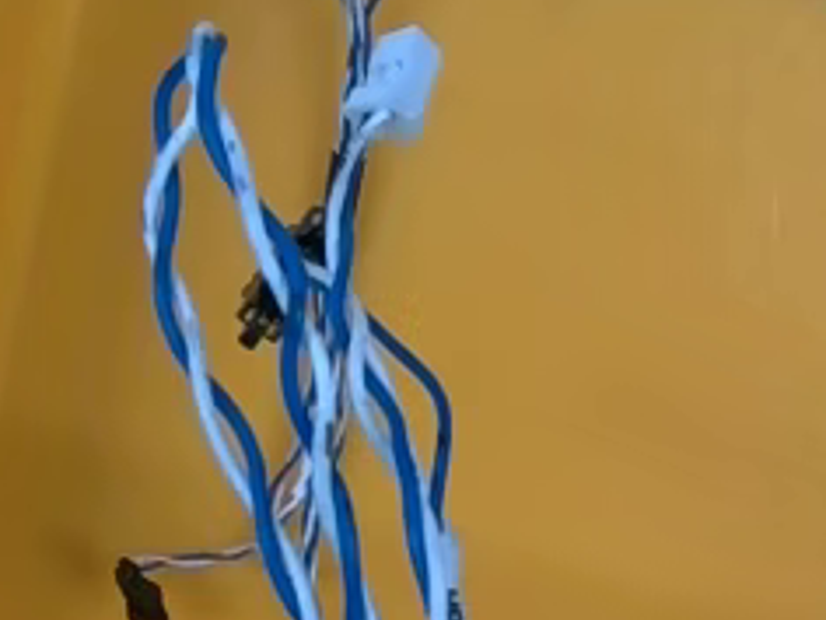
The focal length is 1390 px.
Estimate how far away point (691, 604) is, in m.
0.28
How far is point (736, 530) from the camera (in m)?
0.28
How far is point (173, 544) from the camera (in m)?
0.28
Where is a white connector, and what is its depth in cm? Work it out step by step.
Location: (400, 78)
Endpoints: (382, 117), (426, 34)
Apparent span = sqrt((426 - 382)^2 + (117 - 34)^2) = 94 px
Real span: about 1.7 cm
Distance from the camera = focal length * real span / apparent span = 1390 * 1.7 / 94 = 25.1 cm
